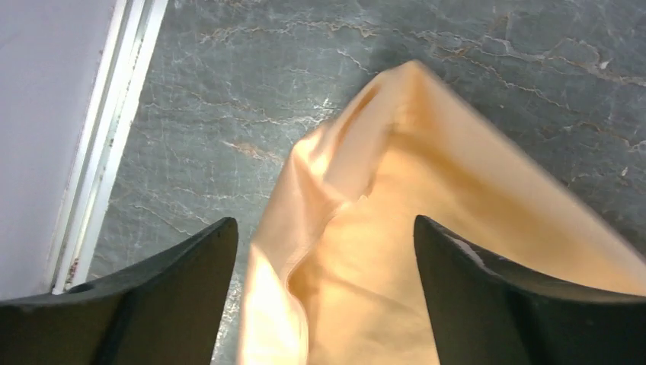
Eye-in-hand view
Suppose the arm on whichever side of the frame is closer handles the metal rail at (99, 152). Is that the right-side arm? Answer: No.
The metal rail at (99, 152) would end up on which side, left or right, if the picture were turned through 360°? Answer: Left.
